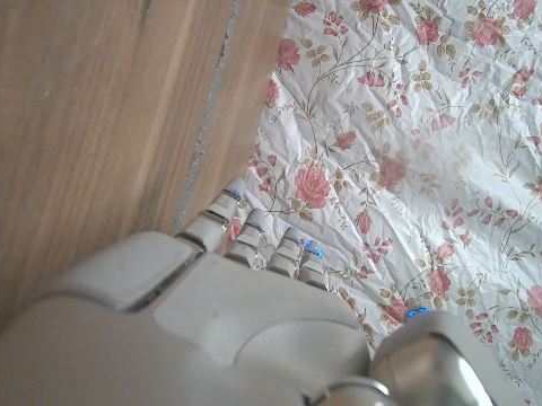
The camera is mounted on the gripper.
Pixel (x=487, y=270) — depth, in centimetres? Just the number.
49
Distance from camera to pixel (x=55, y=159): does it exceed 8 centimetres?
yes
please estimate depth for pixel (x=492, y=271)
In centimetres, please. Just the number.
49
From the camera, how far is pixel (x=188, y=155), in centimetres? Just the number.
26
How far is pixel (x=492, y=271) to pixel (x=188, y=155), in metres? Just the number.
0.63
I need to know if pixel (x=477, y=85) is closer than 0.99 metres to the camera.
yes
